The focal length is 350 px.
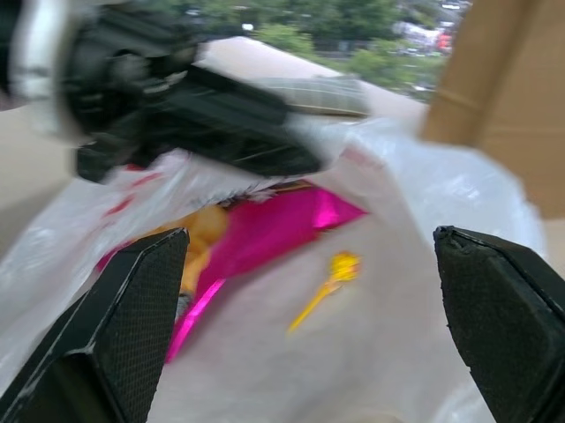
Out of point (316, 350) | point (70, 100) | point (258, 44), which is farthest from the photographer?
point (258, 44)

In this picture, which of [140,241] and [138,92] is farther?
[138,92]

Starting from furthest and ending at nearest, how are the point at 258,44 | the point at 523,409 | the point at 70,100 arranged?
the point at 258,44, the point at 70,100, the point at 523,409

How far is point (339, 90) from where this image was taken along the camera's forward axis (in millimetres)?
491

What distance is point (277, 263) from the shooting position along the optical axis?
27.6cm

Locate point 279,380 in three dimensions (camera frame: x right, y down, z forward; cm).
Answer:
(0.1, 10.3, 21.0)

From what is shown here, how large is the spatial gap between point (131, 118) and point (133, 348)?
0.314ft

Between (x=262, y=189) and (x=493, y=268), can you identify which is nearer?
(x=493, y=268)

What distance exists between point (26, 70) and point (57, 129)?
0.022 meters

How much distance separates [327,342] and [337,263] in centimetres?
6.1

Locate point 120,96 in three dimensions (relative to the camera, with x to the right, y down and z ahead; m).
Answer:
(-0.059, -0.043, 0.130)

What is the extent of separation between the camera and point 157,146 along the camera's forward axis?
0.149m

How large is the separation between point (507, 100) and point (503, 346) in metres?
0.259

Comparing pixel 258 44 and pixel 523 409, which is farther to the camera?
pixel 258 44

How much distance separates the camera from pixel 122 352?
62 mm

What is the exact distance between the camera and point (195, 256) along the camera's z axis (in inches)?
9.23

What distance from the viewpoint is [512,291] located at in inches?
2.56

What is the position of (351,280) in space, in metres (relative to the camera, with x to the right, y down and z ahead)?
(0.055, 0.052, 0.258)

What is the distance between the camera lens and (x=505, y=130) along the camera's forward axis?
272 mm

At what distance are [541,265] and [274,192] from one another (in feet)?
0.733

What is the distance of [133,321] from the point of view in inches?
2.62

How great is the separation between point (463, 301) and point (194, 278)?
17.4cm

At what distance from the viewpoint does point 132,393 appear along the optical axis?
64mm
